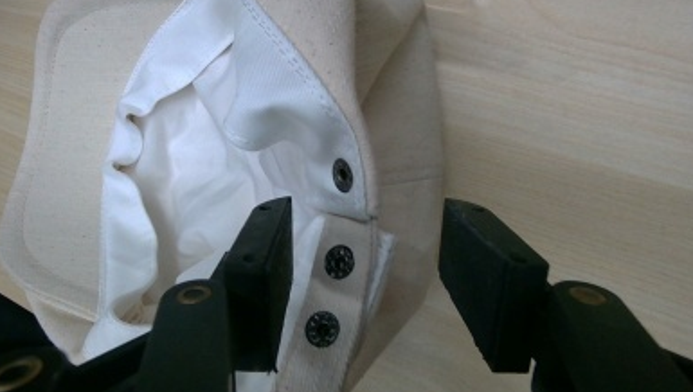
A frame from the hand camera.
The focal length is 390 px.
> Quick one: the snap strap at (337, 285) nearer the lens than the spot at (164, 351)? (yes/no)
no
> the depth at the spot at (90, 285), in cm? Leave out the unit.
23.9
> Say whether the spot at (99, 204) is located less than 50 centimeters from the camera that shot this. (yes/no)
yes
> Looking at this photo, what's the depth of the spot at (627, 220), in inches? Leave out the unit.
6.3
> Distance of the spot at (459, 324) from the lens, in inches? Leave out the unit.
6.9
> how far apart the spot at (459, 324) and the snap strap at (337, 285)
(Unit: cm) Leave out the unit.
10.8
